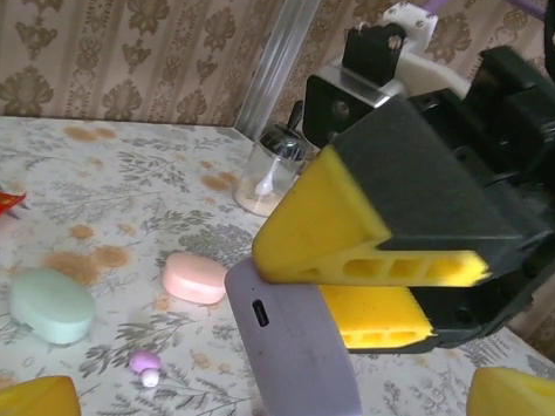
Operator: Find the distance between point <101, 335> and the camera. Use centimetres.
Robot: I'd estimate 31.8 cm.
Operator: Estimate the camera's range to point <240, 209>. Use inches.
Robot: About 23.1 in.
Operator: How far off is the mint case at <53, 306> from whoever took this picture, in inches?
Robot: The camera is 11.4 in from the mint case at <53, 306>.
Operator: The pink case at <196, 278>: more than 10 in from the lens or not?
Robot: Yes.
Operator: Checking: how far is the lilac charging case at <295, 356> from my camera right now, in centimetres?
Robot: About 11.8 cm.
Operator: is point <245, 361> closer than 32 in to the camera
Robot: Yes.
